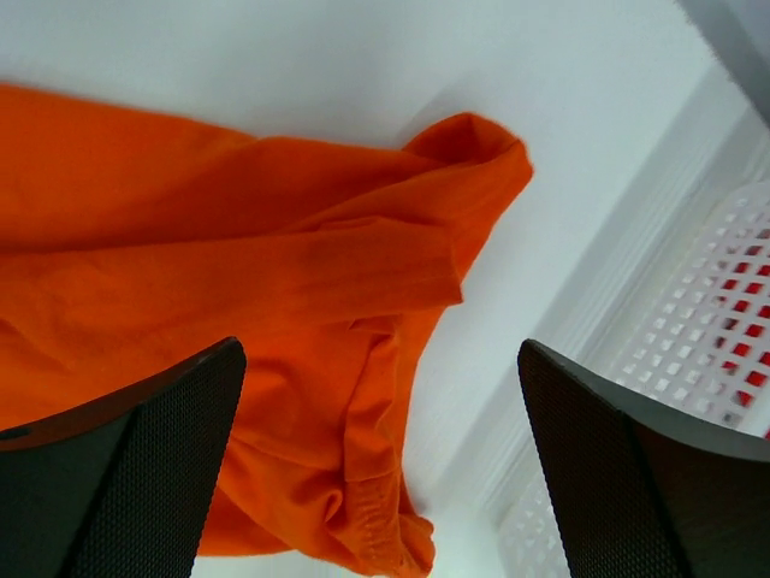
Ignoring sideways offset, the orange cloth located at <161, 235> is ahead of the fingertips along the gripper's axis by 5.3cm.
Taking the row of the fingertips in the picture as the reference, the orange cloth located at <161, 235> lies above it.
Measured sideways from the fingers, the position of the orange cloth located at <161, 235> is 8.6cm to the left.
